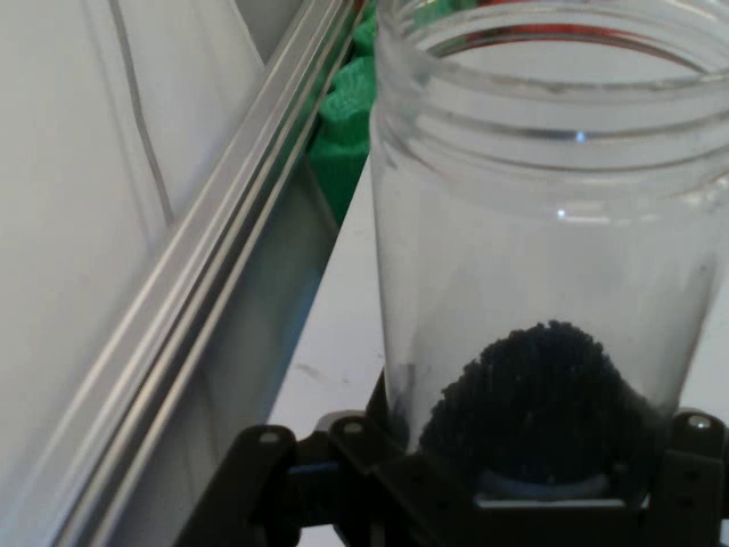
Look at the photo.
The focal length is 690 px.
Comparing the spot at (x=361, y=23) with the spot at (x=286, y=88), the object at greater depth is the spot at (x=361, y=23).
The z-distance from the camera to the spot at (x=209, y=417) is 75 cm.
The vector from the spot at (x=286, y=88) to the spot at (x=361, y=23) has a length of 21 cm.
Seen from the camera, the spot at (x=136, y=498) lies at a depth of 64 cm.
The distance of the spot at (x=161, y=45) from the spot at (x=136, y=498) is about 44 cm.
